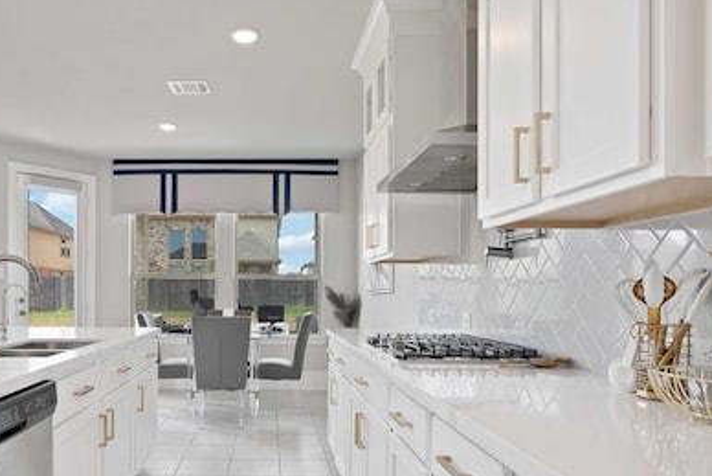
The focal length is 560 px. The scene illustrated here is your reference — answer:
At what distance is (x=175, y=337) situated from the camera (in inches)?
240

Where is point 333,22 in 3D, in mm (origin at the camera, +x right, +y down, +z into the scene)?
(-151, -1172, 3251)

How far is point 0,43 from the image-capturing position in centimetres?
323

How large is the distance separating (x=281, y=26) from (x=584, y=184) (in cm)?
244

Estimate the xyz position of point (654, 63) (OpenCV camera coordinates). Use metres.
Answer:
(0.48, -0.28, 1.06)

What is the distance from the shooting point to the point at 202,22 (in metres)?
3.16

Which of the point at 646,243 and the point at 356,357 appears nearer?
the point at 646,243

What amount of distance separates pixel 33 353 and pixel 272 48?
7.40 ft

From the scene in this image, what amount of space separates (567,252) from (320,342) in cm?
470

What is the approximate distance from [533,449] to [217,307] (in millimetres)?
5780

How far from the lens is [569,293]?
1982 millimetres

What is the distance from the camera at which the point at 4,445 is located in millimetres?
1325

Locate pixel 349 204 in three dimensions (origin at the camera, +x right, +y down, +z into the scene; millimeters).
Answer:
(-109, -360, 6563)

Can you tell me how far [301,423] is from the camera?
477 cm

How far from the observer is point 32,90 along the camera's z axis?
13.2 ft

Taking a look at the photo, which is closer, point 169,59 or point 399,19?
point 399,19

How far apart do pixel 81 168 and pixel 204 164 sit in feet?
4.53

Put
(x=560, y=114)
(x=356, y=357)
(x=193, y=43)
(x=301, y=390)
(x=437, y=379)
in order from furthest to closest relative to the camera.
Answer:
(x=301, y=390), (x=193, y=43), (x=356, y=357), (x=437, y=379), (x=560, y=114)

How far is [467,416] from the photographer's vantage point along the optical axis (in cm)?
116

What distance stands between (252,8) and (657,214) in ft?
7.49

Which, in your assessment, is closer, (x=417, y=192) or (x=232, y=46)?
(x=417, y=192)

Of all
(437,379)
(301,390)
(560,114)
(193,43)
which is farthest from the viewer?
(301,390)

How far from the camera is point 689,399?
1.18 meters
